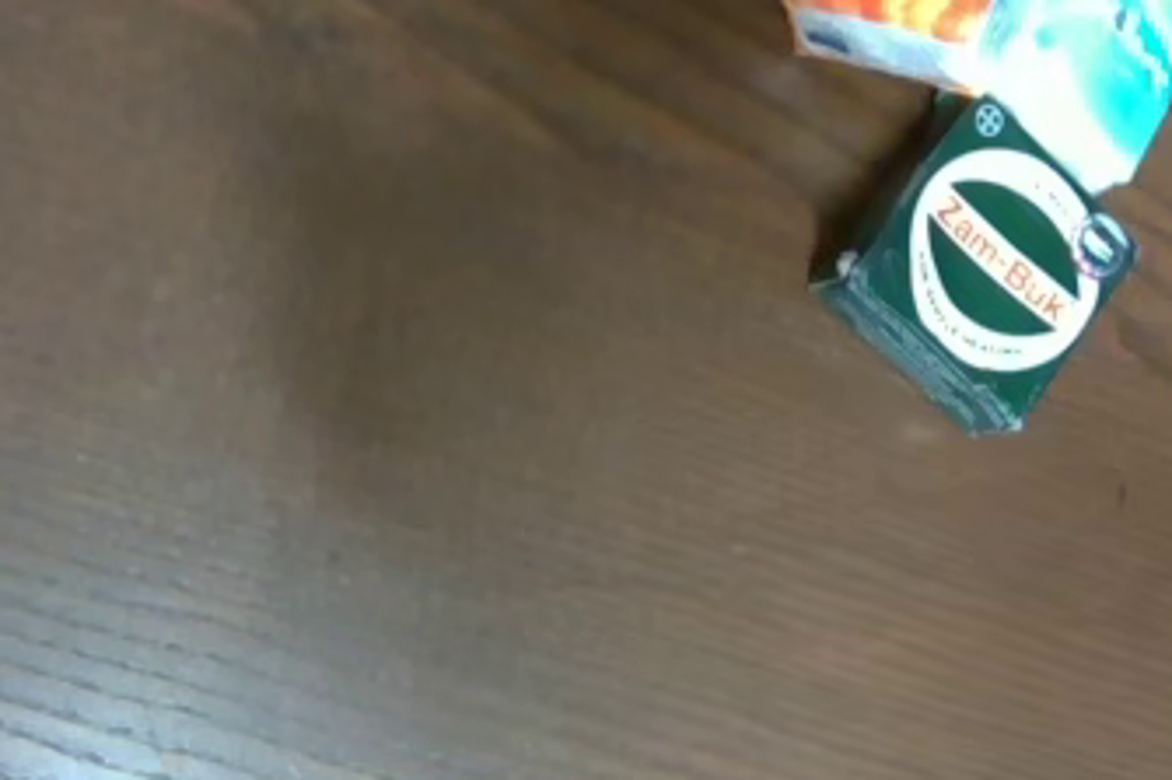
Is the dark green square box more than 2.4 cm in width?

yep

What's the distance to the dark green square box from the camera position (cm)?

28.4

